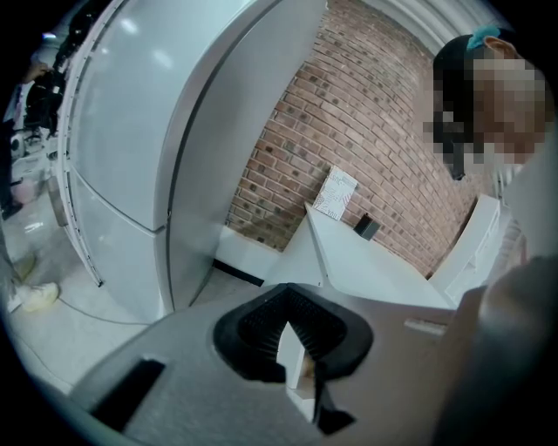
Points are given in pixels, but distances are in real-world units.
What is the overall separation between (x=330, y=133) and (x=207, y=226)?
2.509 feet

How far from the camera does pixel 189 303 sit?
1.862 ft

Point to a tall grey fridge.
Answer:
(147, 148)

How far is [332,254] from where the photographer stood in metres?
0.320

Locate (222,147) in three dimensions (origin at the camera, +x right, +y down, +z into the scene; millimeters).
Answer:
(-158, -195, 308)

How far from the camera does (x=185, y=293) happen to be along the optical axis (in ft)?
1.515

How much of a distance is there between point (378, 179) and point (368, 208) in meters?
0.195

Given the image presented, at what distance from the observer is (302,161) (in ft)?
2.235

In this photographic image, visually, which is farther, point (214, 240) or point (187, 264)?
point (214, 240)

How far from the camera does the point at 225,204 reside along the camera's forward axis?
24.06 inches

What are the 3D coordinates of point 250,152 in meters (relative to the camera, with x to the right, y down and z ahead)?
(-0.152, -0.330, 0.591)

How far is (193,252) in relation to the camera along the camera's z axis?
427mm

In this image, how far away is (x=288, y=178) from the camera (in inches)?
28.29

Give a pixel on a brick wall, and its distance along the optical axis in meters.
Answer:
(375,121), 0.557 meters

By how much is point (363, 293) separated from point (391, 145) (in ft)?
2.868

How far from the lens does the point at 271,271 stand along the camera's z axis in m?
0.864

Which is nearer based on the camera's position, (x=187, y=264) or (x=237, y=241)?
(x=187, y=264)

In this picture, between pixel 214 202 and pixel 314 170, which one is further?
pixel 314 170

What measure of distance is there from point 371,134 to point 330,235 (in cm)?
66.9
